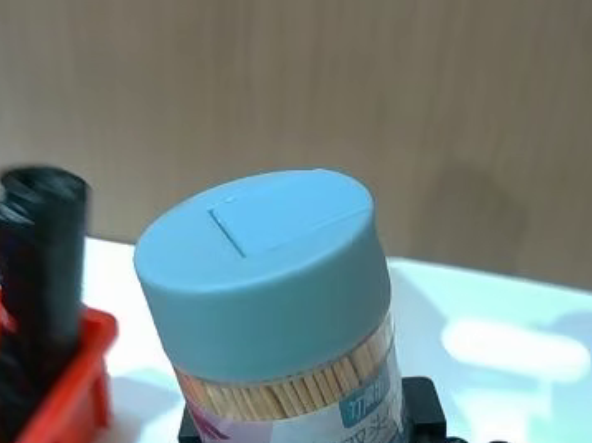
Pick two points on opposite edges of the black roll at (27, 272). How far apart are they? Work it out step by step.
Real span ≈ 13.8 cm
Edge pixels: (27, 167), (27, 420)
Span in the image = 420 - 167 = 253 px
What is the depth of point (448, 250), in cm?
51.0
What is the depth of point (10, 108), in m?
0.521
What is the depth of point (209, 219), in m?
0.123
